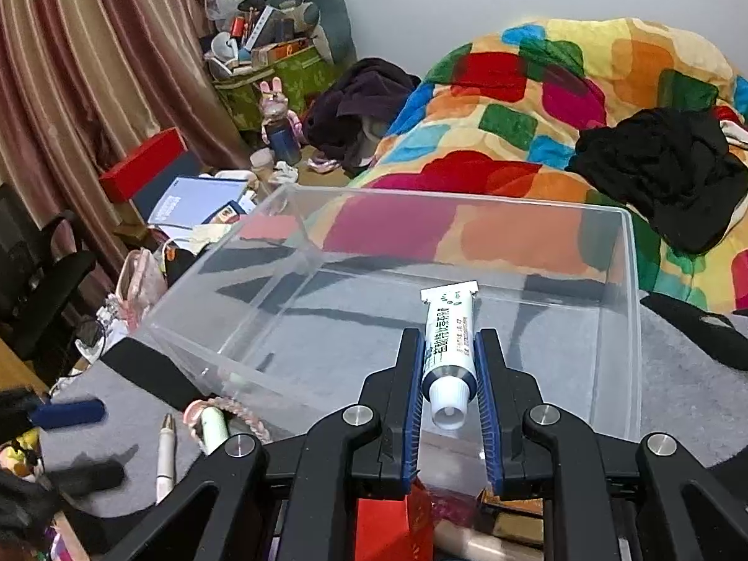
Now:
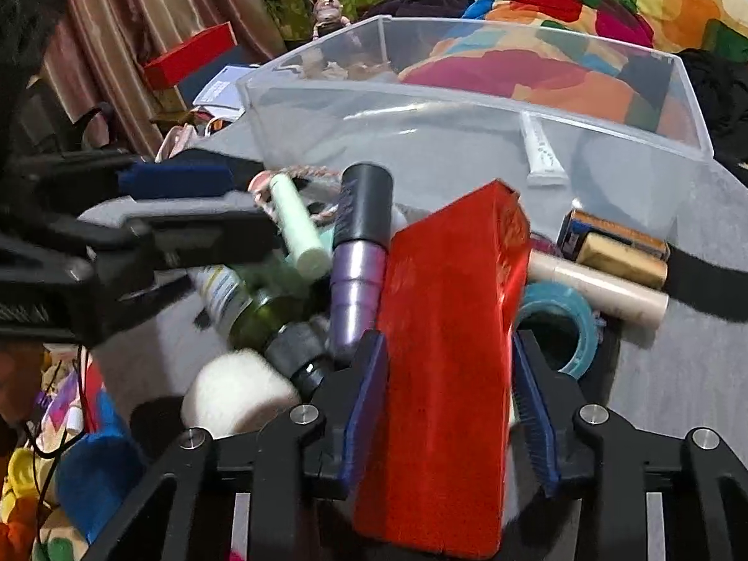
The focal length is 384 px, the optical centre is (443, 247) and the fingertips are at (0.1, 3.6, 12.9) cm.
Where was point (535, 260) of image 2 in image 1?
[445, 532]
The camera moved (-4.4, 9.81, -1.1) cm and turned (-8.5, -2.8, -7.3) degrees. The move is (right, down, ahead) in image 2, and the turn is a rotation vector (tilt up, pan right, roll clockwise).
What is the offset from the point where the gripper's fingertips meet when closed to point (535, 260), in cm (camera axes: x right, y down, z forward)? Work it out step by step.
In image 1: (445, 532)
Lens distortion: too large to triangulate
Estimated depth: about 16.0 cm
Right of the camera = (x - centre x) * depth / focal length = (535 - 443) * 16.0 / 384 = 3.8 cm
Down from the camera = (y - centre y) * depth / focal length = (260 - 247) * 16.0 / 384 = 0.5 cm
From the fingertips = (right, down, depth) - fingertips = (3.8, 0.5, 16.0) - (0.1, 3.6, 12.9) = (3.7, -3.1, 3.1) cm
Between the fingers? no
